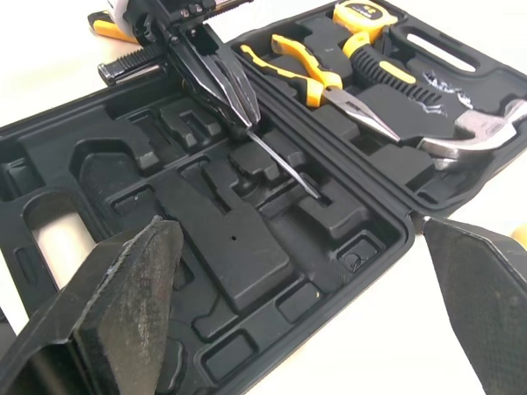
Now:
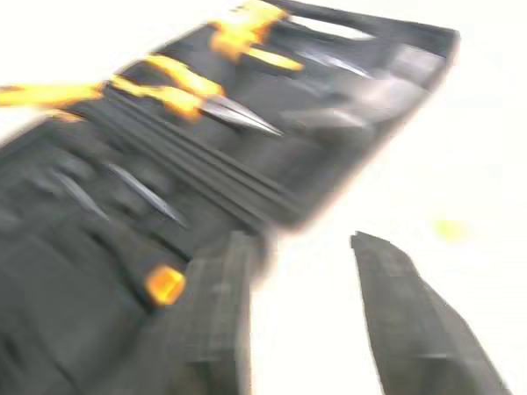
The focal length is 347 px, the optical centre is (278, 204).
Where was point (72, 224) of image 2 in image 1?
[213, 177]
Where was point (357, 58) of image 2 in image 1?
[462, 87]
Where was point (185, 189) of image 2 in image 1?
[319, 170]
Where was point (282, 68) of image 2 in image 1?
[399, 79]
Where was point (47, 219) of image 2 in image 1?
[186, 167]
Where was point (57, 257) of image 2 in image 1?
[204, 205]
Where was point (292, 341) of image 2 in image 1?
[404, 314]
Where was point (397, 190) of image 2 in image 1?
[484, 211]
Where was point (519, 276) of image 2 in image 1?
out of view
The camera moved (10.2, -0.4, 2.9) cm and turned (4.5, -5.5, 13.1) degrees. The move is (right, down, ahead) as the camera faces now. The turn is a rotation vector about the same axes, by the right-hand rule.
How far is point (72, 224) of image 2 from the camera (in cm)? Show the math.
Match in image 1: (213, 177)
Lens distortion: small
Without the rotation = (213, 177) rotated by (-4.5, 5.5, -13.1) degrees = (246, 216)
Shift in x = 246 - 72 = 174 px
Pixels from centre = 246 - 278 = -32 px
Depth = (focal length * move right - pixels from centre * move ahead) / shift = (347 * 10.2 - (-32) * 2.9) / 174 = (3539.4 - (-92.8)) / 174 = 3632.2 / 174 = 20.9 cm
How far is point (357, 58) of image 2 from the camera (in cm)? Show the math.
Match in image 1: (462, 87)
Lens distortion: small
Without the rotation = (462, 87) rotated by (-4.5, 5.5, -13.1) degrees = (471, 68)
Shift in x = 471 - 357 = 114 px
Pixels from centre = 471 - 278 = 193 px
Depth = (focal length * move right - pixels from centre * move ahead) / shift = (347 * 10.2 - 193 * 2.9) / 114 = (3539.4 - 559.7) / 114 = 2979.7 / 114 = 26.1 cm
